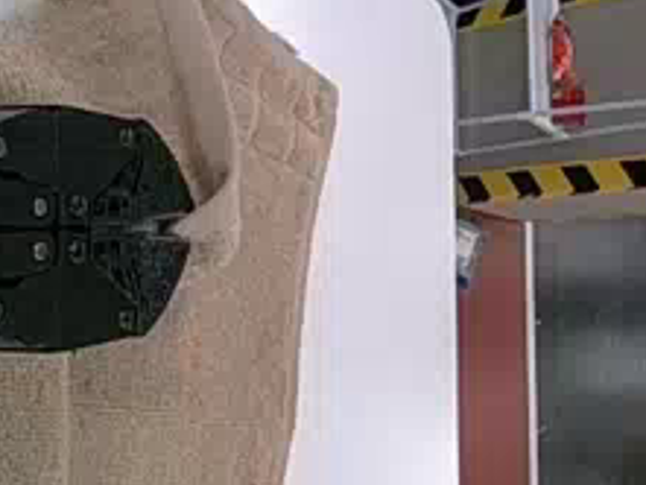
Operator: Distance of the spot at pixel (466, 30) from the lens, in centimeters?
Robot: about 222.8 centimeters
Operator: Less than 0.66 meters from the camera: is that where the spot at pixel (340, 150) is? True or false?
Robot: true
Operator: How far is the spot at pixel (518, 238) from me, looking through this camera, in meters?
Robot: about 2.860 meters
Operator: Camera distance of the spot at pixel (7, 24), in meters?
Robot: about 0.258 meters
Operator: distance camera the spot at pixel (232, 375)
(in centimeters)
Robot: about 33.4 centimeters
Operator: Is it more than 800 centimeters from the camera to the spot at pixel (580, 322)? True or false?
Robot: false
